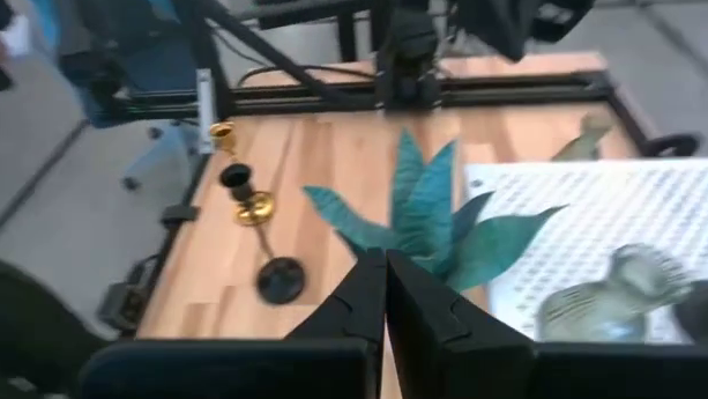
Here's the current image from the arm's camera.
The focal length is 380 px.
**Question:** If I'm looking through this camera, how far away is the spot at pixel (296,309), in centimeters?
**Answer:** 47.2

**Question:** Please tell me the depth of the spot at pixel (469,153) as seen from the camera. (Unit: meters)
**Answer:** 0.625

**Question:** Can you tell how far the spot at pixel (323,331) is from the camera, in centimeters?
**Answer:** 6.1

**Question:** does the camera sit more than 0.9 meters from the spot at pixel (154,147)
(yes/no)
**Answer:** Yes.

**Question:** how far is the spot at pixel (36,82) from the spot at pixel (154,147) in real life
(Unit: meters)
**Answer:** 1.313

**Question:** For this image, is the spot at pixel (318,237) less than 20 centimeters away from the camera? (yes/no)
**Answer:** No.

